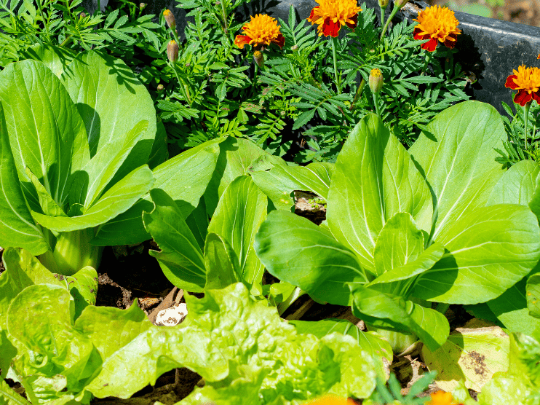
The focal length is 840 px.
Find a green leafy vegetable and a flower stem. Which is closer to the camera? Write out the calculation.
Green leafy vegetable: at (410, 226), depth ≈ 76.1 cm
Flower stem: at (335, 65), depth ≈ 84.2 cm
Compare the depths: 76.1 < 84.2
Closer to the camera: green leafy vegetable
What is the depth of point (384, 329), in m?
0.78
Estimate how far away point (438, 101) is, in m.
0.90
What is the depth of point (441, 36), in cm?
83.4
